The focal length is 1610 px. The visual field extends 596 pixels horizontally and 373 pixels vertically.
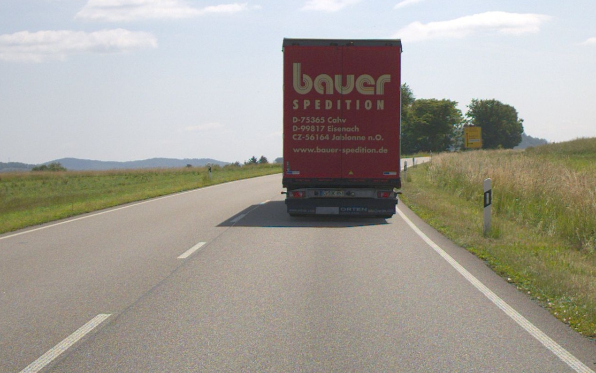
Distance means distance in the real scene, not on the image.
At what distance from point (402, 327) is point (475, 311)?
163 cm

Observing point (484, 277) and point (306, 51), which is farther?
point (306, 51)

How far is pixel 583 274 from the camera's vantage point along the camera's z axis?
65.6 feet

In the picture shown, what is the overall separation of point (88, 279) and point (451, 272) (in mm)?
4751

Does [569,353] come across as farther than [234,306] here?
No

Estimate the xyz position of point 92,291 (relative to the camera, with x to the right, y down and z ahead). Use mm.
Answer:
(-2221, 1128, 17419)

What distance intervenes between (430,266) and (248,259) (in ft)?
8.68

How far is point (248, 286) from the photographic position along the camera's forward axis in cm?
1801

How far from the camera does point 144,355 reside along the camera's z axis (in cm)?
1199

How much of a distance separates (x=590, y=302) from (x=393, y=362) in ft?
17.0

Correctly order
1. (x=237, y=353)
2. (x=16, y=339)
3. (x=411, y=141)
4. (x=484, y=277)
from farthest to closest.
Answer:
(x=411, y=141)
(x=484, y=277)
(x=16, y=339)
(x=237, y=353)

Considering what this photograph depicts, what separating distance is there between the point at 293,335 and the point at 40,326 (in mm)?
2280

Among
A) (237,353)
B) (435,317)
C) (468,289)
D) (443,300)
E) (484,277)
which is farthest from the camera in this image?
(484,277)

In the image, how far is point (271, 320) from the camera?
576 inches

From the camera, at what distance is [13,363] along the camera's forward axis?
11.5 meters

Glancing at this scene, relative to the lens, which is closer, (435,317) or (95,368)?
(95,368)

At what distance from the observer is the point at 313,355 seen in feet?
39.4

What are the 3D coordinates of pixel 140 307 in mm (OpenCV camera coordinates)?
(-1529, 1168, 15584)

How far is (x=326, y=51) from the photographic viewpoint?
33793 millimetres

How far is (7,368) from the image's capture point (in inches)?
444

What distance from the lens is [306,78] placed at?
33.8 m

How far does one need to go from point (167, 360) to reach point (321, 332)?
222 cm

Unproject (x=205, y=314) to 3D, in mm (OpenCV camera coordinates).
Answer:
(-862, 1179, 14982)
